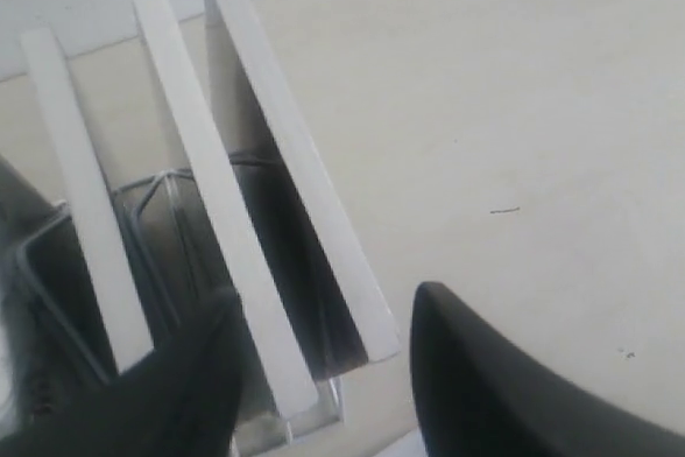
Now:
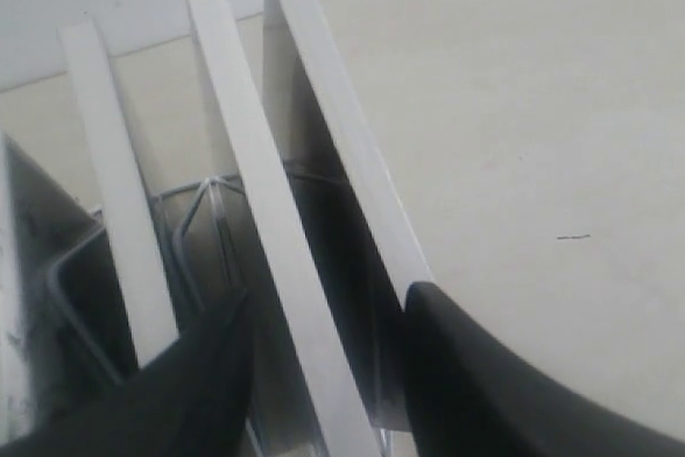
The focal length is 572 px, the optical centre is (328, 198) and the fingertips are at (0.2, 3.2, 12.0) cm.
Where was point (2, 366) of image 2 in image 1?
out of view
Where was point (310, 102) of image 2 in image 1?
[251, 99]
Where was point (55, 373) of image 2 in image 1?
[28, 338]
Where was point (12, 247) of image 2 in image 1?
out of view
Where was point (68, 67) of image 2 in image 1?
[28, 70]
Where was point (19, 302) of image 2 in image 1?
out of view
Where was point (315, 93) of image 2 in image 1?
[254, 92]
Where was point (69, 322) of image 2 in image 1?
[38, 295]
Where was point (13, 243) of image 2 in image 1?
out of view
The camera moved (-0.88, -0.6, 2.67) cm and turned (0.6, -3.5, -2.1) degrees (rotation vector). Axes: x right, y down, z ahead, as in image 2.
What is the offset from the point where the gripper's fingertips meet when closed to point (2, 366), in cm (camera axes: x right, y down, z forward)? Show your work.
Same point in image 1: out of view, so can't triangulate
Depth by eye ~ 13.2 cm
Right of the camera = (x - centre x) * depth / focal length = (2 - 328) * 13.2 / 572 = -7.5 cm
Down from the camera = (y - centre y) * depth / focal length = (366 - 198) * 13.2 / 572 = 3.9 cm
From the fingertips = (right, down, depth) - fingertips = (-7.5, 3.9, 13.2) - (0.2, 3.2, 12.0) = (-7.7, 0.7, 1.2) cm
Between the fingers? no
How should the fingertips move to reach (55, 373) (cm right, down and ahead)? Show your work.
Same point in image 1: (28, 338)
Lens distortion: small
With the camera's turn undone = (28, 338) rotated by (-0.6, 3.5, 2.1) degrees = (66, 330)
Disparity in y = 330 - 373 = -43 px
Pixels from centre = 330 - 198 = 132 px
Depth = (focal length * move down - pixels from centre * move ahead) / disparity = (572 * (-0.6) - 132 * 2.67) / (-43) = (-343.2 - 352.44) / (-43) = -695.64 / (-43) = 16.2 cm
Right of the camera = (x - centre x) * depth / focal length = (55 - 328) * 16.2 / 572 = -7.7 cm
Down from the camera = (y - centre y) * depth / focal length = (373 - 198) * 16.2 / 572 = 5.0 cm
From the fingertips = (right, down, depth) - fingertips = (-7.7, 5.0, 16.2) - (0.2, 3.2, 12.0) = (-7.9, 1.8, 4.2) cm
Between the fingers? no
